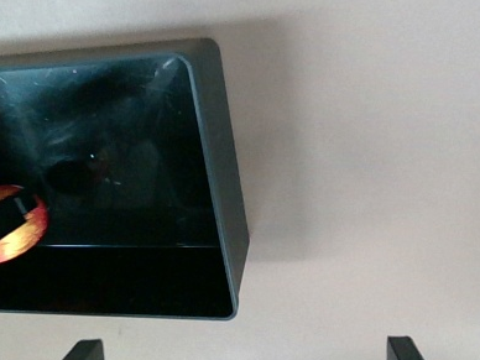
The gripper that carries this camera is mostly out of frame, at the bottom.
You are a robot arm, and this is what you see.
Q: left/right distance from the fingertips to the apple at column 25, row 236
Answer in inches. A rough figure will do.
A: 9 inches left
